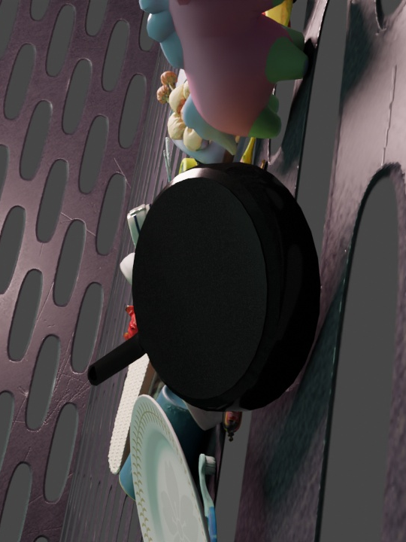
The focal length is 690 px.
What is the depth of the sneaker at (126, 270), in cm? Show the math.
Edges: (127, 214), (202, 429)
Actual span across the view ≈ 23.3 cm
Span in pixels = √((202 - 127)² + (429 - 214)²) = 228 px
Distance = focal length · actual span / span in pixels = 690 · 23.3 / 228 = 70.5 cm
